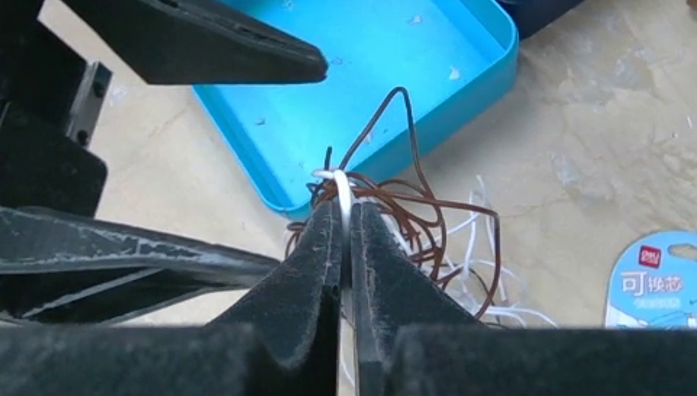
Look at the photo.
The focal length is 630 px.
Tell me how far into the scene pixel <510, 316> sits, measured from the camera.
15.1in
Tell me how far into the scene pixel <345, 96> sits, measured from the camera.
17.1in
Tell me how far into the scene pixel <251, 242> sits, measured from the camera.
17.0in
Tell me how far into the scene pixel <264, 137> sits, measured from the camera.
17.4in
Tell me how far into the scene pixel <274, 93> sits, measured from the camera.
17.6in
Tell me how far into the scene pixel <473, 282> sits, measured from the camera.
15.5in
